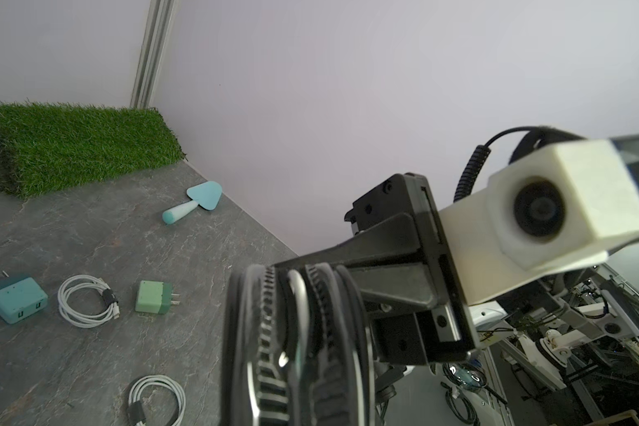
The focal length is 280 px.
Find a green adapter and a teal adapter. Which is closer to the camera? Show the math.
Green adapter: at (153, 297), depth ≈ 41.8 cm
Teal adapter: at (17, 297), depth ≈ 32.8 cm
Comparison: 32.8 < 41.8
Closer to the camera: teal adapter
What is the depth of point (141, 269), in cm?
46.8
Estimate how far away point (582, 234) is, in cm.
6.6
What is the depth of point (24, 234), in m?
0.404
